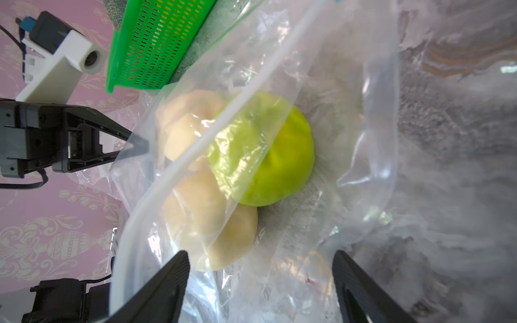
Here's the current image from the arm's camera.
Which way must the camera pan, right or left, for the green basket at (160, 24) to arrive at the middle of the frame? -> Left
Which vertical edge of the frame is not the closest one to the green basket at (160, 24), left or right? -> Right
